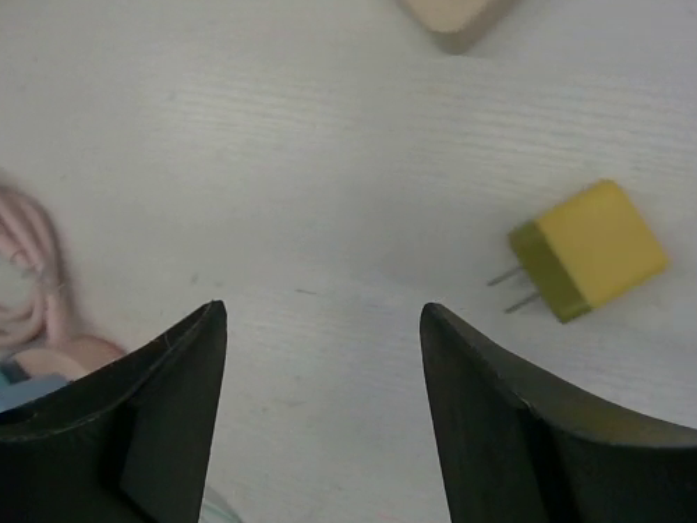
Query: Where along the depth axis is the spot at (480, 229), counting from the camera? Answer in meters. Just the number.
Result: 0.241
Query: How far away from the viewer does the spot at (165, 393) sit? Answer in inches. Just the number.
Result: 3.7
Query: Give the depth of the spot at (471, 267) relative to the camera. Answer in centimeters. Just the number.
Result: 24.4
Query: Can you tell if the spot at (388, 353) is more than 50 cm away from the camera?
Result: no
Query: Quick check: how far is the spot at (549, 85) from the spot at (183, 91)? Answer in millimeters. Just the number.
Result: 176
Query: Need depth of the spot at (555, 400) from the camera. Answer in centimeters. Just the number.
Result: 8.3
